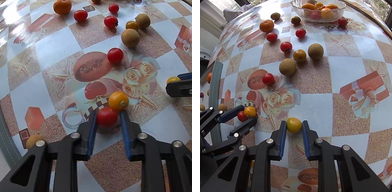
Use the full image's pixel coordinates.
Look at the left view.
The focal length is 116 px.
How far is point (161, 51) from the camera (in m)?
0.164
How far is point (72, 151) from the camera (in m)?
0.063
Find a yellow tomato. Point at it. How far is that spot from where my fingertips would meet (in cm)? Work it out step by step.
Where the fingertips would meet: pixel (109, 114), depth ≈ 13.1 cm
Yellow tomato: pixel (118, 101), depth ≈ 11.4 cm
Forward = object depth − fingertip depth = 11.4 − 13.1 = -1.7 cm
Right of the fingertips ≈ 1.0 cm
Down from the fingertips ≈ -1.8 cm
Straight-line distance = √(forward² + right² + down²) = √((-1.7)² + 1.0² + (-1.8)²) = 2.7 cm
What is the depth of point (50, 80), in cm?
13.9
